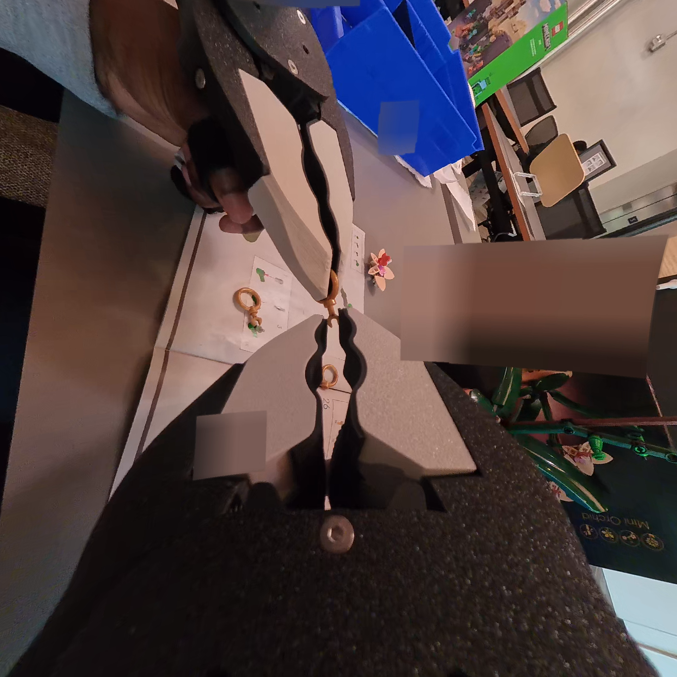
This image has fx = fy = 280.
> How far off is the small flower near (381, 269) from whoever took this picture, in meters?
~0.332 m
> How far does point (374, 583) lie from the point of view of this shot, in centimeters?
~4.4 cm
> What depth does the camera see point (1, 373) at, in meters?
~0.184 m
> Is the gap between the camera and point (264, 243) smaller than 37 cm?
yes
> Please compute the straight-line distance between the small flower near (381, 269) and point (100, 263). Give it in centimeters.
~25.6 cm
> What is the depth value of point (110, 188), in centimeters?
~16.6 cm
